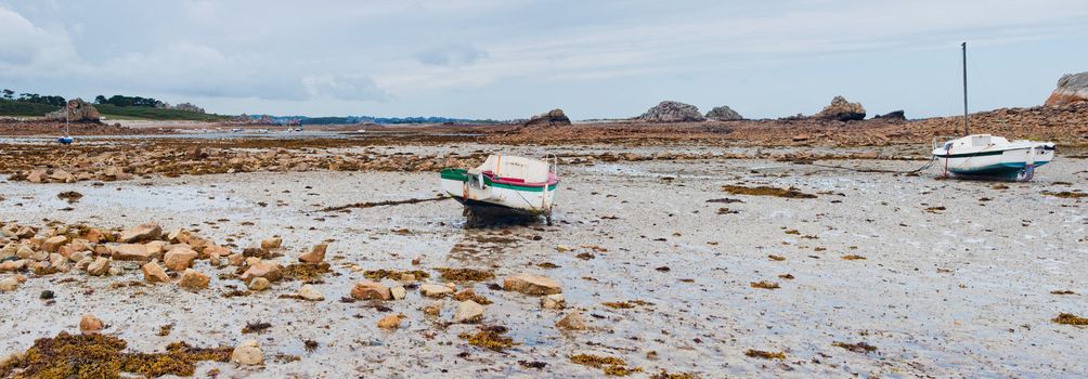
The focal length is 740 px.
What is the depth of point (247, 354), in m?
7.50
